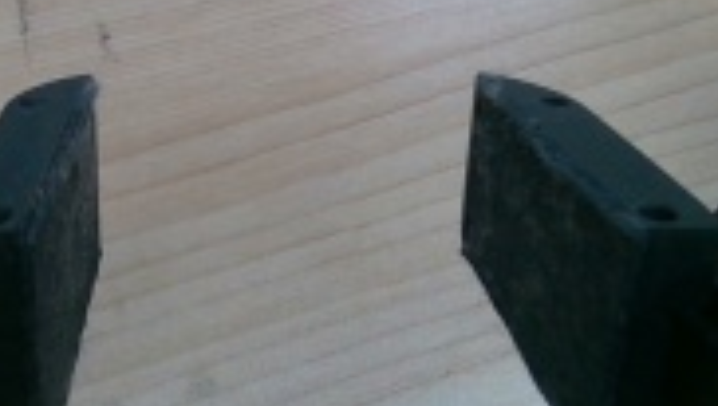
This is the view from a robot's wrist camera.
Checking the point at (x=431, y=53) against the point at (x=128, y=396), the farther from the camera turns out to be the point at (x=431, y=53).
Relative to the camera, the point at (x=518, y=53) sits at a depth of 22.7 centimeters.
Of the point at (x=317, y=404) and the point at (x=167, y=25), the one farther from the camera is the point at (x=167, y=25).
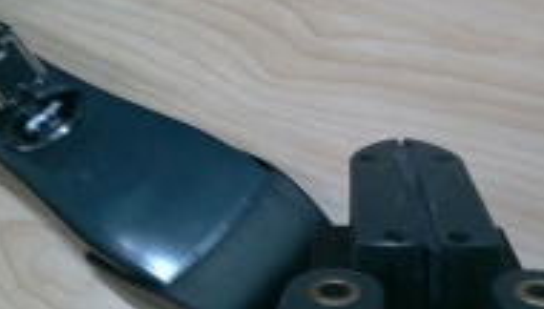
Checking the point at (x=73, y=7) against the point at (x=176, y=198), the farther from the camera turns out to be the point at (x=73, y=7).
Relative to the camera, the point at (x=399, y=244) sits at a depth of 7.4 centimeters.
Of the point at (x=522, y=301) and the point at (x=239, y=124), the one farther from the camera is the point at (x=239, y=124).
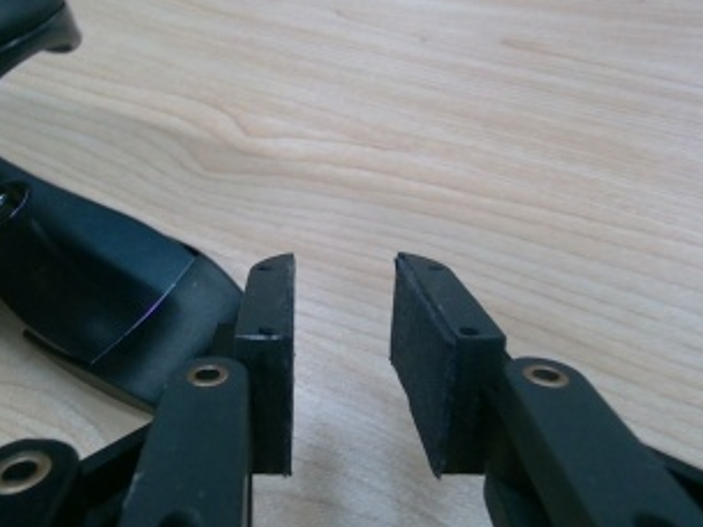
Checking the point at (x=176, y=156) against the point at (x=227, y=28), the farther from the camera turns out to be the point at (x=227, y=28).
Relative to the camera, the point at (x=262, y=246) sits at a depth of 16.9 centimeters.
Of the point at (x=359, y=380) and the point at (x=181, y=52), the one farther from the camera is the point at (x=181, y=52).
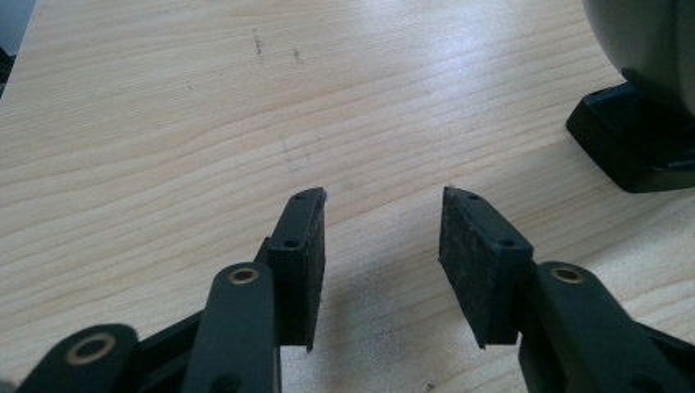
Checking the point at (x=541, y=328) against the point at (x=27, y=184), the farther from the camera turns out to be the point at (x=27, y=184).
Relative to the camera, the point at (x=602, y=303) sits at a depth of 6.1 centimeters.
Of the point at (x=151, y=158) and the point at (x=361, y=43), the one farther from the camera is the point at (x=361, y=43).
